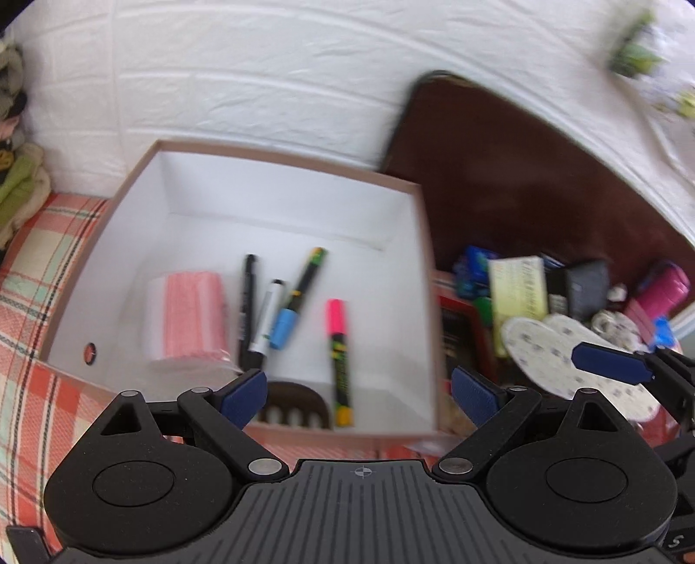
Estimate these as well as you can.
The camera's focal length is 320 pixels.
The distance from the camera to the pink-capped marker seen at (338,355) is 33 cm.
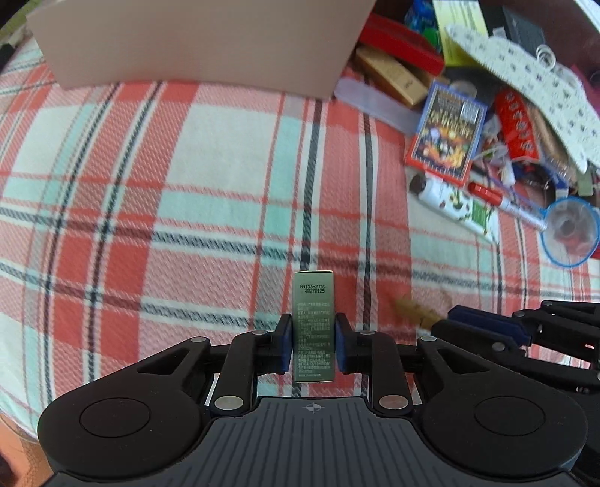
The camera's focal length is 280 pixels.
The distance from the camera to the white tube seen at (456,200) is 26 cm.
